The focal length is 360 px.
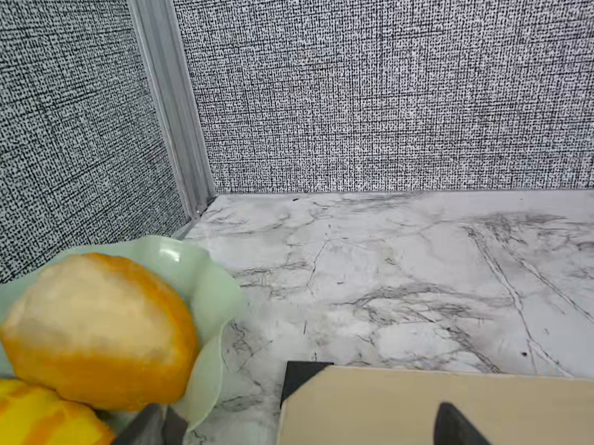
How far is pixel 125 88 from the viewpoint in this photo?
422 mm

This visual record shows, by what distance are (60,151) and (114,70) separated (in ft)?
0.386

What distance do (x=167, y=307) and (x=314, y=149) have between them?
339 mm

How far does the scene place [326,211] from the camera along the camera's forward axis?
44.3cm

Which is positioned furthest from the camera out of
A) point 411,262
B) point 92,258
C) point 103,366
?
point 411,262

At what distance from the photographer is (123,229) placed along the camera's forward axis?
42.4 cm

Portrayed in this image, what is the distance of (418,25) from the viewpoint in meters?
0.429

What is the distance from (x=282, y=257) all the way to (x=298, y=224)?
2.45 inches

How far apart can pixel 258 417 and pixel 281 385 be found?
26mm

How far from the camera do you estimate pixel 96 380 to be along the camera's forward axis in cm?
21.0

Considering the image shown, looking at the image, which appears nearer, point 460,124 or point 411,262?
point 411,262

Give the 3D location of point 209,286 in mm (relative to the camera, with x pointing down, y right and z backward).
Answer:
(44, -65, -264)

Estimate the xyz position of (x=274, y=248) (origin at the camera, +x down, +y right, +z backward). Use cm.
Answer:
(2.6, -2.4, -38.7)

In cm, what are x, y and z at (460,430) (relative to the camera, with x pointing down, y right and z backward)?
(4.0, 3.3, -7.4)

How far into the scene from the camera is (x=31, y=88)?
313 mm

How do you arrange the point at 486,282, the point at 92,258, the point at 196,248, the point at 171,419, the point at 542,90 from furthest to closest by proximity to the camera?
the point at 542,90 > the point at 486,282 > the point at 196,248 > the point at 92,258 > the point at 171,419

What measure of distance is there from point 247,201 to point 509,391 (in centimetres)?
35.2

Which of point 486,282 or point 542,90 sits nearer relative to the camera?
point 486,282

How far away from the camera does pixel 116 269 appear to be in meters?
0.237

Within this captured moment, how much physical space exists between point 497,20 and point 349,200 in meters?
0.257

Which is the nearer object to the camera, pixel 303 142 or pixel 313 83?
pixel 313 83

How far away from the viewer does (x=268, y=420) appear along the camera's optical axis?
8.98 inches

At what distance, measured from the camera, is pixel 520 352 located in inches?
9.98
